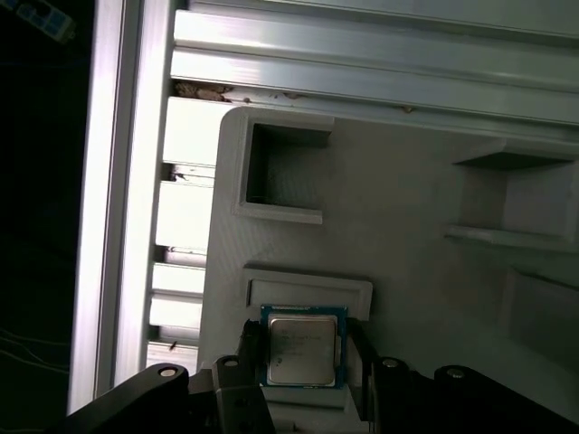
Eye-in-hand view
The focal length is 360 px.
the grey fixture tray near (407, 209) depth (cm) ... 16.5
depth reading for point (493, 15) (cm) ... 16.6
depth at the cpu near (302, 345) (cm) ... 15.5
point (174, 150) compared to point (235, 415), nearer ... point (235, 415)
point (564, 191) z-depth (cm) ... 13.1
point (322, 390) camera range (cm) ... 16.5
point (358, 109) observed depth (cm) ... 17.3
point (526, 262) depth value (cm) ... 16.7
